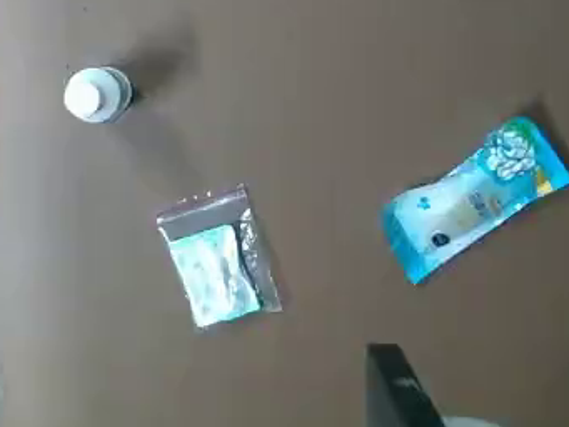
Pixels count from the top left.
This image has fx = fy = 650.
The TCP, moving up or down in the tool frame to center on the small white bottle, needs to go 4 cm up.
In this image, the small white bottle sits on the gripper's left.
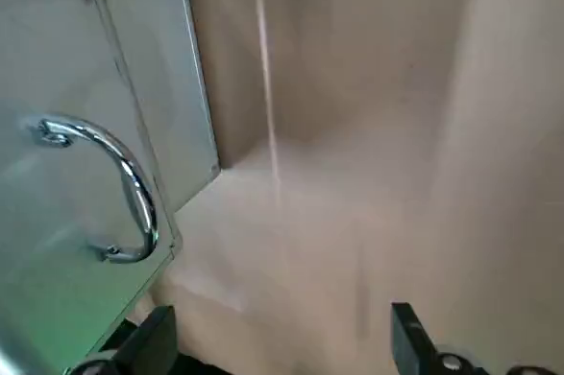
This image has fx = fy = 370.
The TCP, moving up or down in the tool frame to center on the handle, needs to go 7 cm up.
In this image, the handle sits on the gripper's left.
